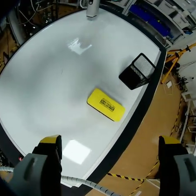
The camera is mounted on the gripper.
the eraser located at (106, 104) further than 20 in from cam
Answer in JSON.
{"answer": false}
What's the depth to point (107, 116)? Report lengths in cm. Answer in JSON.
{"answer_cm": 24.9}
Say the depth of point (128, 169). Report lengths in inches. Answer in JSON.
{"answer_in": 37.5}
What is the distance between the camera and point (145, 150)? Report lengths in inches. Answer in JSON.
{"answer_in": 42.1}
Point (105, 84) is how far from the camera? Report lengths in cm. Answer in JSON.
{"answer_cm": 27.7}
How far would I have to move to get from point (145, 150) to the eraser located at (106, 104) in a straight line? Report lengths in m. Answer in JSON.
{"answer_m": 1.399}
